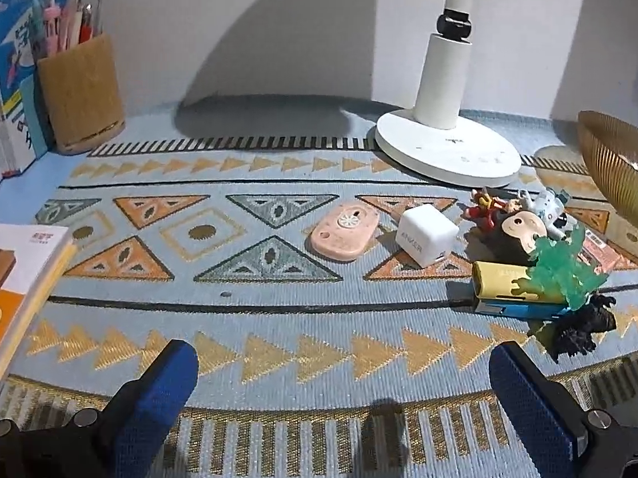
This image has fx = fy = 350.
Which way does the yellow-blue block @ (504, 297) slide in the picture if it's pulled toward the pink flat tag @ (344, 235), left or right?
Left
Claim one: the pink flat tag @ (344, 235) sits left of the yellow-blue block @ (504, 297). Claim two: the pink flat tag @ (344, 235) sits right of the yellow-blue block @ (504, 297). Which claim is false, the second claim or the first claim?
The second claim
